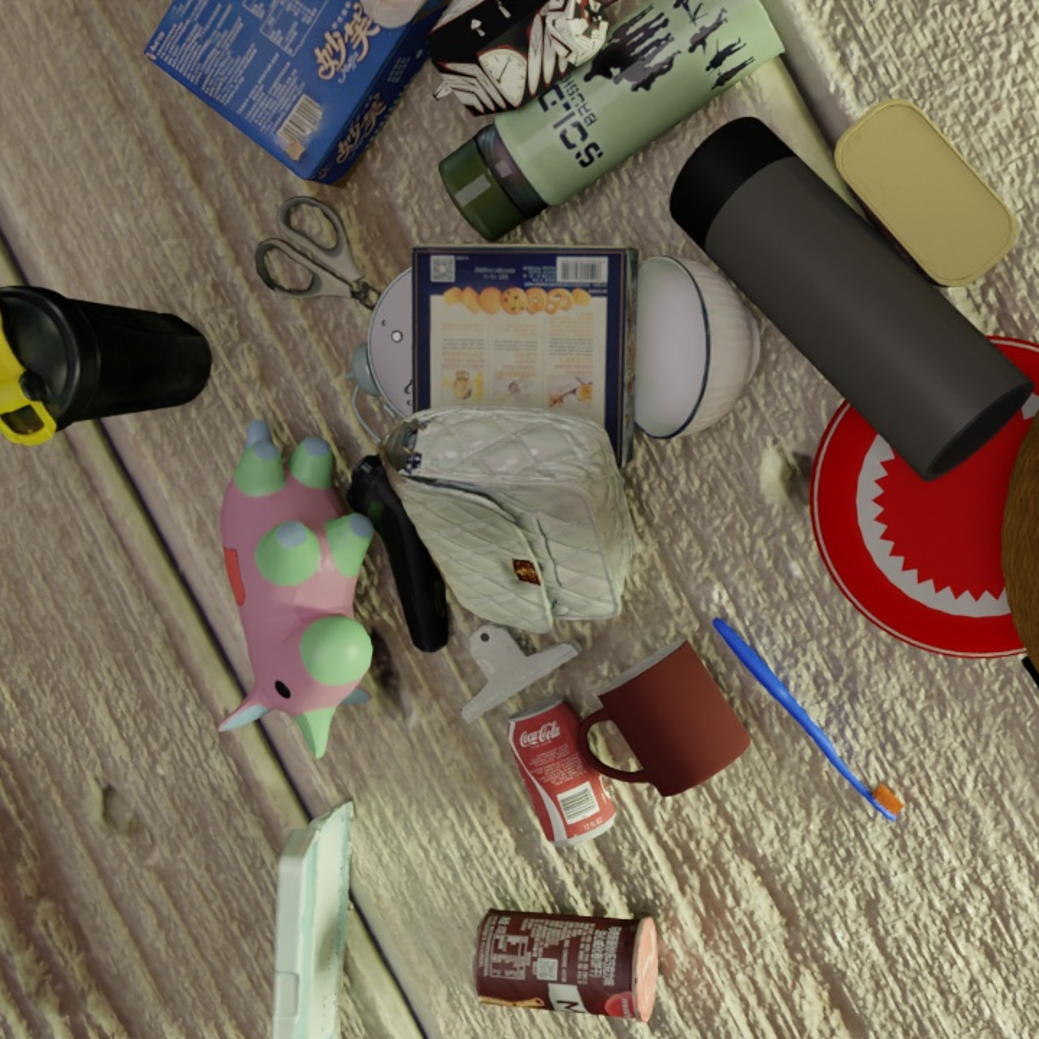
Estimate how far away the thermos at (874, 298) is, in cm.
80.9
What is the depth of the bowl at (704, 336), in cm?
86.5
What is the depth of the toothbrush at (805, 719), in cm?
91.0
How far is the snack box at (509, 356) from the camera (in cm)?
87.0
